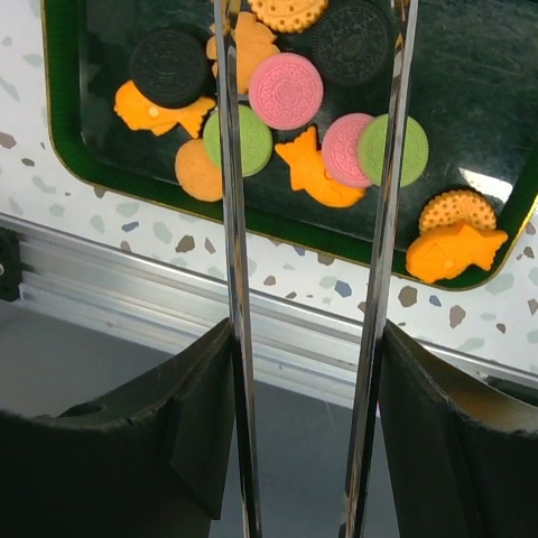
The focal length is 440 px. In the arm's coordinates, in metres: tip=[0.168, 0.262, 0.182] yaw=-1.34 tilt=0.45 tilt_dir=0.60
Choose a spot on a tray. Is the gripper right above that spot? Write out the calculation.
Tray: pixel (510, 72)
Going straight down, the gripper lands at: (350, 200)
Gap right in the picture ≈ 0.088 m
Gap up in the picture ≈ 0.076 m
Picture right, in the arm's axes = (cos(yaw), sin(yaw)) = (cos(-1.34), sin(-1.34)) = (0.229, -0.973)
Picture up, in the arm's axes = (-sin(yaw), cos(yaw)) = (0.973, 0.229)
Move = gap right × picture right + gap up × picture up = 0.088 × (0.229, -0.973) + 0.076 × (0.973, 0.229) = (0.094, -0.068) m
New position = tip + move = (0.168, 0.262) + (0.094, -0.068) = (0.262, 0.194) m
Length of the move = √(0.094² + (-0.068)²) = 0.116 m
Lined up (within 0.02 m)? 0.116 ≥ 0.02, so no
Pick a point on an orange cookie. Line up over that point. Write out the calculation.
Orange cookie: pixel (198, 176)
Going straight down, the gripper lands at: (350, 200)
Gap right in the picture ≈ -0.105 m
Gap up in the picture ≈ 0.009 m
Picture right, in the arm's axes = (cos(yaw), sin(yaw)) = (cos(-1.34), sin(-1.34)) = (0.229, -0.973)
Picture up, in the arm's axes = (-sin(yaw), cos(yaw)) = (0.973, 0.229)
Move = gap right × picture right + gap up × picture up = -0.105 × (0.229, -0.973) + 0.009 × (0.973, 0.229) = (-0.015, 0.104) m
New position = tip + move = (0.168, 0.262) + (-0.015, 0.104) = (0.153, 0.366) m
Length of the move = √((-0.015)² + 0.104²) = 0.105 m
Lined up to begin with (within 0.02 m)? 0.105 ≥ 0.02, so no
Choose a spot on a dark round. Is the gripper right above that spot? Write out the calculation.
Dark round: pixel (169, 66)
Going straight down, the gripper lands at: (350, 200)
Gap right in the picture ≈ -0.108 m
Gap up in the picture ≈ 0.079 m
Picture right, in the arm's axes = (cos(yaw), sin(yaw)) = (cos(-1.34), sin(-1.34)) = (0.229, -0.973)
Picture up, in the arm's axes = (-sin(yaw), cos(yaw)) = (0.973, 0.229)
Move = gap right × picture right + gap up × picture up = -0.108 × (0.229, -0.973) + 0.079 × (0.973, 0.229) = (0.052, 0.123) m
New position = tip + move = (0.168, 0.262) + (0.052, 0.123) = (0.220, 0.385) m
Length of the move = √(0.052² + 0.123²) = 0.134 m
Lined up (within 0.02 m)? 0.134 ≥ 0.02, so no
